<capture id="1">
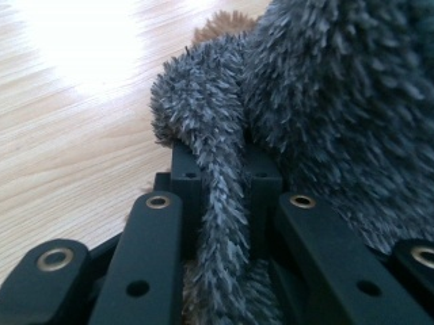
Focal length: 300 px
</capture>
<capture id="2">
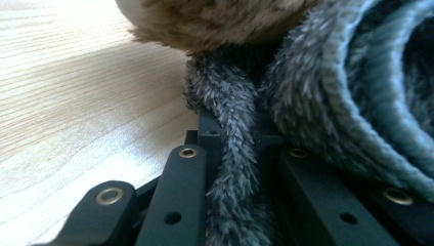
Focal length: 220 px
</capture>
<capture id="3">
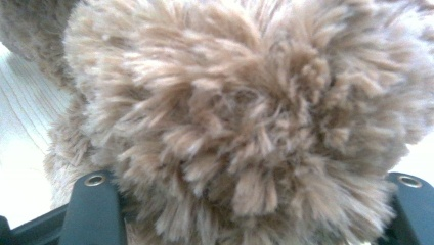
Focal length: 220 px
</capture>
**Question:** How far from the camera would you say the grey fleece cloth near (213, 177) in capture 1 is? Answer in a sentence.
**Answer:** The camera depth at the grey fleece cloth near (213, 177) in capture 1 is 8.9 centimeters.

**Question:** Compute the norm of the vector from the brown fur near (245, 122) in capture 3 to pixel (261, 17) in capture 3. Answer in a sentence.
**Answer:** The segment joining the brown fur near (245, 122) in capture 3 and pixel (261, 17) in capture 3 has a length of 2.9 centimeters.

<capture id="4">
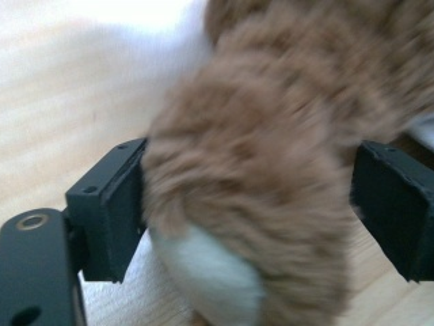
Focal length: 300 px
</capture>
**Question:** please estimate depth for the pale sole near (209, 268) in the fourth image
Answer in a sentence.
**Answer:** The z-distance from the camera to the pale sole near (209, 268) in the fourth image is 7.5 centimeters.

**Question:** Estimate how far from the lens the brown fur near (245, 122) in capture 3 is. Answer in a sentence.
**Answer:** Along the camera's viewing axis, the brown fur near (245, 122) in capture 3 is 5.9 centimeters out.

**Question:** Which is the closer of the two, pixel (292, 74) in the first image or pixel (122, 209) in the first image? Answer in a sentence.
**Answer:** Checking pixel (292, 74) in the first image against pixel (122, 209) in the first image, the one with less depth is pixel (292, 74) in the first image.

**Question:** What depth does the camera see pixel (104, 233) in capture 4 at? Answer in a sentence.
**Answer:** Pixel (104, 233) in capture 4 has a depth from the camera of 7.4 centimeters.

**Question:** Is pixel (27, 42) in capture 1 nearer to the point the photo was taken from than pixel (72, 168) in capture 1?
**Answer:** No

